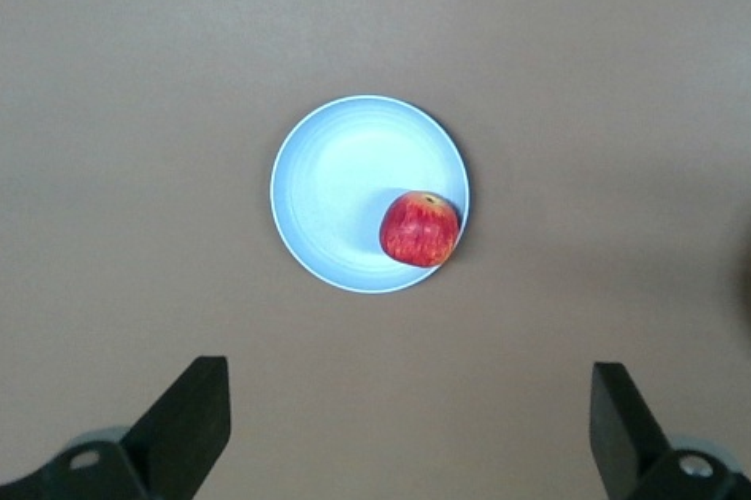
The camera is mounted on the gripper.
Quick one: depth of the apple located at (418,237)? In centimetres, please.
It's 56.8 cm away.

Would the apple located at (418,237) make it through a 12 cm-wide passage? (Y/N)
Y

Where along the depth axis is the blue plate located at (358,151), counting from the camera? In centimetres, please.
That's 62.3 cm.

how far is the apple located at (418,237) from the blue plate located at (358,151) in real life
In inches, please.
Just about 4.6 in.

